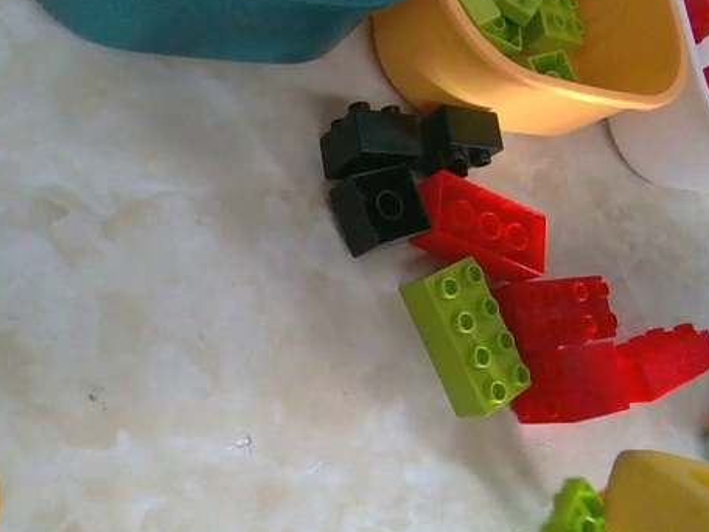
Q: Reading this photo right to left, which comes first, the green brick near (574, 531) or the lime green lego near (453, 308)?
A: the green brick
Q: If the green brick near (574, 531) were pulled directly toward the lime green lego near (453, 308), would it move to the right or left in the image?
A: left
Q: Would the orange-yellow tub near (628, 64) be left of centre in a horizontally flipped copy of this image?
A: yes
